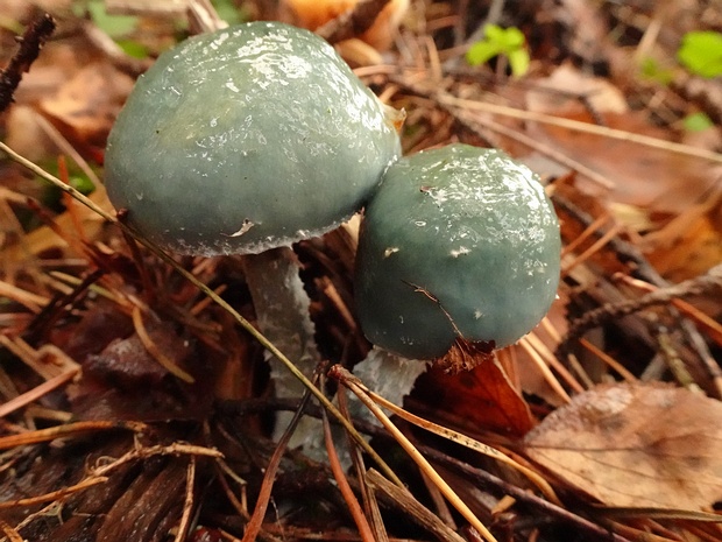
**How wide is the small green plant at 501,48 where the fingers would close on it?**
0.5 inches.

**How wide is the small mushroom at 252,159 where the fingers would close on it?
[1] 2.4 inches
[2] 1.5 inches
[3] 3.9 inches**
2

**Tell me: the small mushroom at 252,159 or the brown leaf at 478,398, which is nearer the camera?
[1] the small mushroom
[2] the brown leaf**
1

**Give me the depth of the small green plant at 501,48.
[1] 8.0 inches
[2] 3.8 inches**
1

